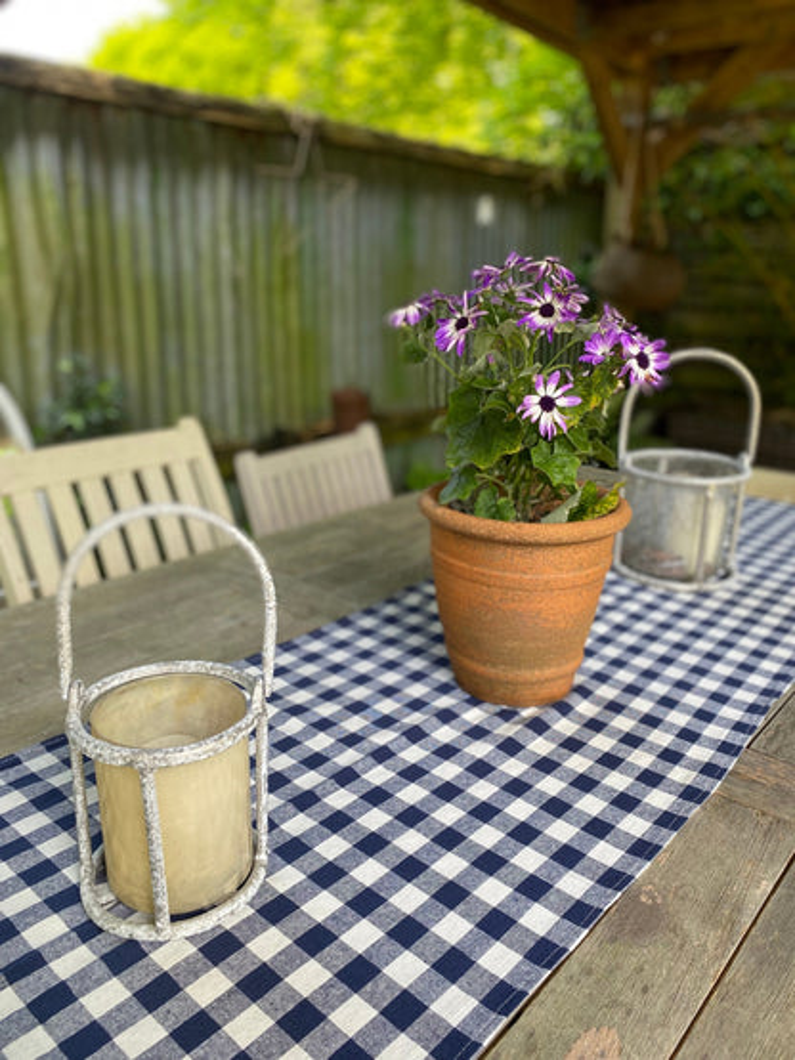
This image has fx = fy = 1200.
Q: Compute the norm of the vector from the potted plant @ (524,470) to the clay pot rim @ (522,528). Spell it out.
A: seven centimetres
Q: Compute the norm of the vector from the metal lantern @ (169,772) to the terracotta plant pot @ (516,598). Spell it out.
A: thirty-five centimetres
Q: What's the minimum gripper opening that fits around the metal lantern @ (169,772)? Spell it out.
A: twelve centimetres
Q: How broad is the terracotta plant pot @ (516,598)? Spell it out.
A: fifteen centimetres
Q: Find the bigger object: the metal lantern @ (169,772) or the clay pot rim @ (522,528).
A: the metal lantern
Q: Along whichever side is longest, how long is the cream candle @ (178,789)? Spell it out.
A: fifteen centimetres
